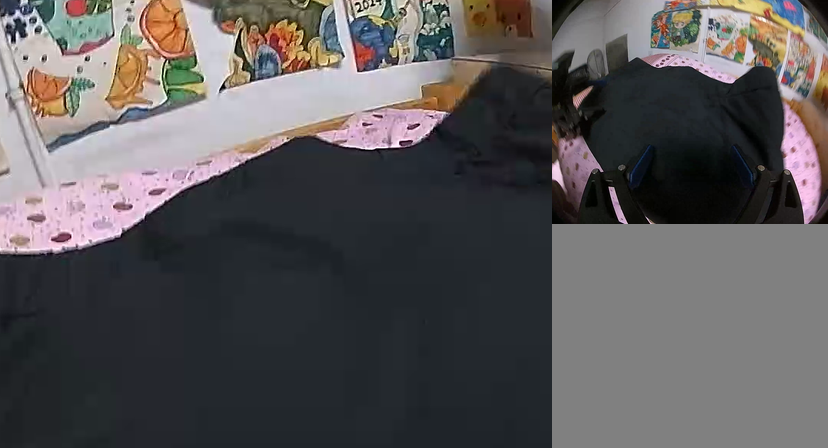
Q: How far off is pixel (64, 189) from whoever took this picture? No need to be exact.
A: Pixel (64, 189) sits about 0.49m away.
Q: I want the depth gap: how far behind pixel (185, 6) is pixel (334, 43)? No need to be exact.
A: Roughly 0.12m.
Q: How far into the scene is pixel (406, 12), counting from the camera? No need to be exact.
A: I'd say 0.83m.
